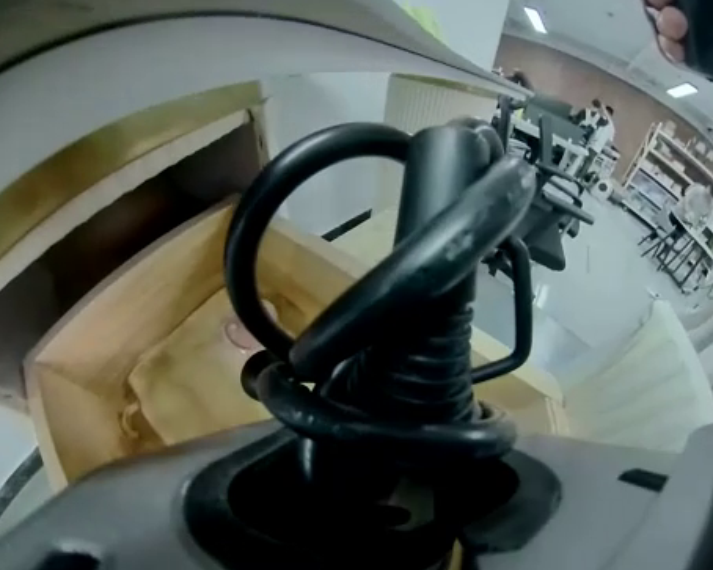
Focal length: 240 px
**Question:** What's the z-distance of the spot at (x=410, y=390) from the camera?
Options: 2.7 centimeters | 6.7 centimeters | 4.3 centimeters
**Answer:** 6.7 centimeters

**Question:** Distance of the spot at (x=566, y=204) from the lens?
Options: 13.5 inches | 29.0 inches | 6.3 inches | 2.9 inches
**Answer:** 29.0 inches

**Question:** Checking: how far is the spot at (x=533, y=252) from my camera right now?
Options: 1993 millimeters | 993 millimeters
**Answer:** 993 millimeters

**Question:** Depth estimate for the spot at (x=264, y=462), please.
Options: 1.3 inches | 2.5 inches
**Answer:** 2.5 inches

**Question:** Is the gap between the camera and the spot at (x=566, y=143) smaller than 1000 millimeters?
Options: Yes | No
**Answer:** No

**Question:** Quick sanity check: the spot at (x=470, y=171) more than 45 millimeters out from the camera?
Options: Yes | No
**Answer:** Yes

